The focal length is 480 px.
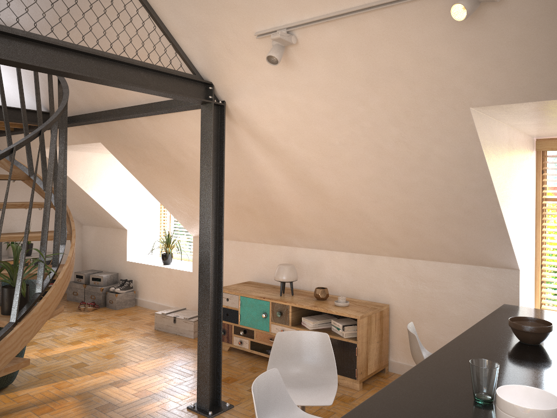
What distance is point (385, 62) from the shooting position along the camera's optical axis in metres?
2.83

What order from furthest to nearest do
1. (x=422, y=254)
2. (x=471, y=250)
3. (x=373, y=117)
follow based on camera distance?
1. (x=422, y=254)
2. (x=471, y=250)
3. (x=373, y=117)

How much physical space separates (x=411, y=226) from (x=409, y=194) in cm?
45

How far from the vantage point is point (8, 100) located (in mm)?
5381

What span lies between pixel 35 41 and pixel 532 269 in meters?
4.21

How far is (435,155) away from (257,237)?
2.69m

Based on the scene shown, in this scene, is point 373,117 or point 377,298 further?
point 377,298

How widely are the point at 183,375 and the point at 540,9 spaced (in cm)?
393

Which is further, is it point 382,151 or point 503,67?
point 382,151

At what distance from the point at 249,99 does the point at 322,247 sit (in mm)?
2015

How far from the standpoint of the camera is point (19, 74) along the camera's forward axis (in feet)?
13.7

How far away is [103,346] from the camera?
515cm

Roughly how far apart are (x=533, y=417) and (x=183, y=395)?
10.3ft

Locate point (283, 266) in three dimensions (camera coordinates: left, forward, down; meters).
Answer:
(-0.05, 4.82, 0.78)

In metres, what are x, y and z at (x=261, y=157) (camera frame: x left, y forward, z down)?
(0.14, 4.15, -0.27)

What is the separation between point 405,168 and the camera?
3491 mm

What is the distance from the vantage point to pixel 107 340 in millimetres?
5373

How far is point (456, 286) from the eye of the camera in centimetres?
419

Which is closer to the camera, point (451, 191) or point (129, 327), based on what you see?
point (451, 191)

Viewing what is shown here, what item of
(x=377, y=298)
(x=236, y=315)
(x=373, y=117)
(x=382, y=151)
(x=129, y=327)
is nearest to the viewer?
(x=373, y=117)

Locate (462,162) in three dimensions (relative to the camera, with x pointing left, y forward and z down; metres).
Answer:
(-1.22, 3.20, -0.17)

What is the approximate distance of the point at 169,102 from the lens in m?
4.05

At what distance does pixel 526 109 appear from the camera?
287cm
